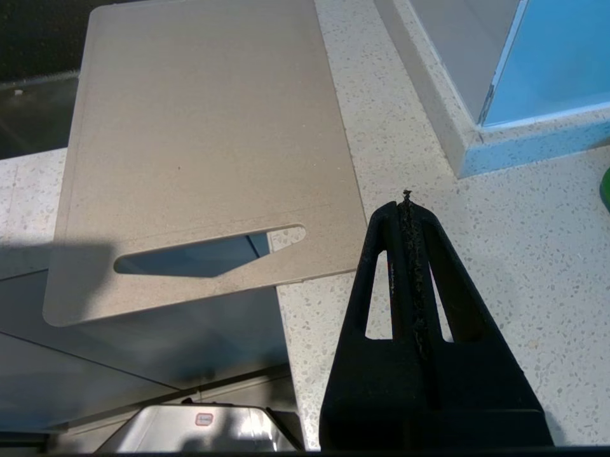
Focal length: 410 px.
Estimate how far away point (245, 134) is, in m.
0.382
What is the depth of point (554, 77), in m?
0.298
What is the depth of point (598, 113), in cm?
34.3
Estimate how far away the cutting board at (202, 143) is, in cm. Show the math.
Real size: about 25.0 cm
Edge pixels: (66, 169), (339, 117)
Size in pixels = sqrt((339 - 66)^2 + (169 - 117)^2) = 278 px
Depth = focal length * real size / size in pixels = 410 * 25.0 / 278 = 36.9 cm
